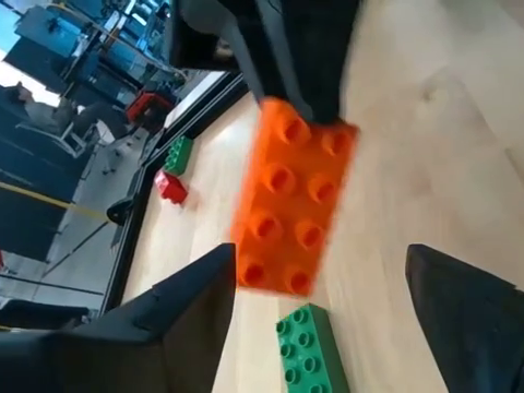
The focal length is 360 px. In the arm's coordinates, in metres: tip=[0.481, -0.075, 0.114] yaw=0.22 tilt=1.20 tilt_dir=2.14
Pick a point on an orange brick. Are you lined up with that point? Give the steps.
Orange brick: pixel (302, 153)
Spot straight below the gripper: (468, 353)
Error right in the picture ≈ 0.008 m (measured parallel to the ground, though from here the point appears left of the landing spot)
Error up in the picture ≈ 0.028 m
Picture right, in the arm's axes = (cos(yaw), sin(yaw)) = (cos(0.22), sin(0.22)) = (0.976, 0.218)
Picture up, in the arm's axes = (-sin(yaw), cos(yaw)) = (-0.218, 0.976)
Move = error right * picture right + error up * picture up = 0.008 * (0.976, 0.218) + 0.028 * (-0.218, 0.976) = (0.002, 0.029) m
Target = tip + move = (0.481, -0.075) + (0.002, 0.029) = (0.483, -0.046) m
Distance to move = sqrt(0.002^2 + 0.029^2) = 0.029 m
Lined up (within 0.02 m)? 0.029 >= 0.02, so no
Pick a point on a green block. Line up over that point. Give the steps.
Green block: pixel (314, 372)
Spot straight below the gripper: (468, 353)
Error right in the picture ≈ -0.082 m
Error up in the picture ≈ 0.002 m
Picture right, in the arm's axes = (cos(yaw), sin(yaw)) = (cos(0.22), sin(0.22)) = (0.976, 0.218)
Picture up, in the arm's axes = (-sin(yaw), cos(yaw)) = (-0.218, 0.976)
Move = error right * picture right + error up * picture up = -0.082 * (0.976, 0.218) + 0.002 * (-0.218, 0.976) = (-0.080, -0.016) m
Target = tip + move = (0.481, -0.075) + (-0.080, -0.016) = (0.401, -0.091) m
Distance to move = sqrt((-0.080)^2 + (-0.016)^2) = 0.082 m
Already lined up (within 0.02 m)? 0.082 >= 0.02, so no
